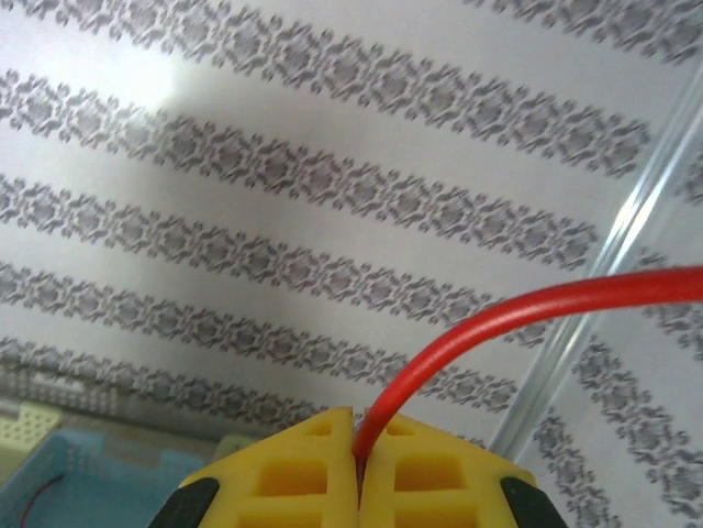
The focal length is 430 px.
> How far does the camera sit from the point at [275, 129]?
The point at [275, 129] has a depth from the camera of 21.2 in.
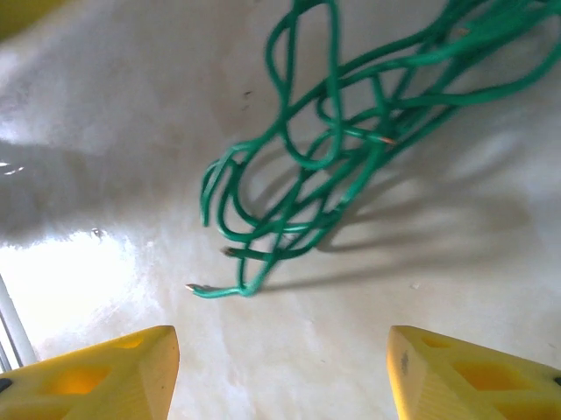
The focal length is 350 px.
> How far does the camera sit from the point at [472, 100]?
The point at [472, 100] has a depth from the camera of 4.0 in.
